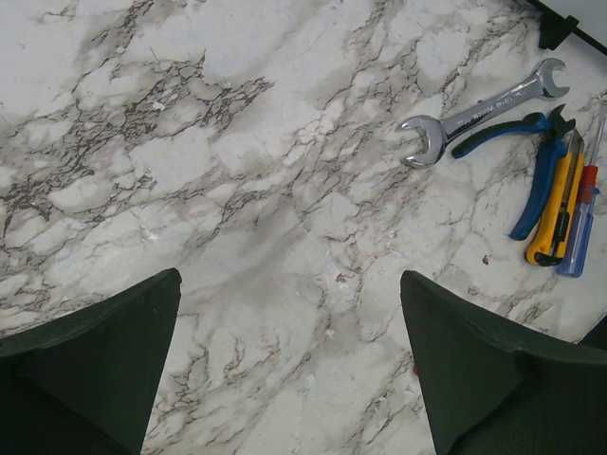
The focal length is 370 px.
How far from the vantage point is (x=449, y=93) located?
0.353 meters

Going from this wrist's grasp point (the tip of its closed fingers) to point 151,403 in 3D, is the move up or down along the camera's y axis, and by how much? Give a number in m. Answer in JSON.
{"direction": "down", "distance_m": 0.038}

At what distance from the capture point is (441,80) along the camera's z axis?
351 mm

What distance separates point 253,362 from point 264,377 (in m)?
0.015

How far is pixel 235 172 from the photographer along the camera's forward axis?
11.41 inches

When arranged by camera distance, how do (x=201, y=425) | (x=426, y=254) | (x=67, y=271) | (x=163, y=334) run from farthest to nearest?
(x=426, y=254)
(x=201, y=425)
(x=67, y=271)
(x=163, y=334)

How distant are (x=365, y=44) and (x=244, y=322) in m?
0.261

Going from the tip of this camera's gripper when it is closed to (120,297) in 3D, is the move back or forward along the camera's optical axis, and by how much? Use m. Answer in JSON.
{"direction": "back", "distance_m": 0.038}

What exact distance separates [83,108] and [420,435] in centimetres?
38.0

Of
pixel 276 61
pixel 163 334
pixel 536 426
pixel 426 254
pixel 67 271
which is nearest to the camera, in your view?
pixel 536 426

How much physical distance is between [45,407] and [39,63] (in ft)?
0.885

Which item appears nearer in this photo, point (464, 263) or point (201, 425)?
point (201, 425)

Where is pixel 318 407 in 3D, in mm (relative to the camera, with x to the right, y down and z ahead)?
(9, 143, 302)

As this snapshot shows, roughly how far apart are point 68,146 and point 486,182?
357 mm

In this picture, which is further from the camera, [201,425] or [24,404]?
[201,425]

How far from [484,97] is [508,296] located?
199 mm

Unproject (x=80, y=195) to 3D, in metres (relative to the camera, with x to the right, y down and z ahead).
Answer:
(-0.158, -0.025, 0.257)

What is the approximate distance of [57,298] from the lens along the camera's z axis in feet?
0.822

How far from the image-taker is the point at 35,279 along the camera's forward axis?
0.811 ft

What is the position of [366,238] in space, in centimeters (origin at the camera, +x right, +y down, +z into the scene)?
(5.2, 0.5, 32.1)

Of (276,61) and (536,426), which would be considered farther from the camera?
(276,61)

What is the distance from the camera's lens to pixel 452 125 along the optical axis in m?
0.346

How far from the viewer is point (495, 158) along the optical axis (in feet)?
1.201

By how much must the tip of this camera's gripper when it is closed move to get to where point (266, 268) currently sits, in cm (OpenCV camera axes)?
(-2.5, 1.0, 14.5)

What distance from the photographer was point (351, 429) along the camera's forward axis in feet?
1.017

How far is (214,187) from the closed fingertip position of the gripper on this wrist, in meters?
0.159

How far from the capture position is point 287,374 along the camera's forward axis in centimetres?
29.6
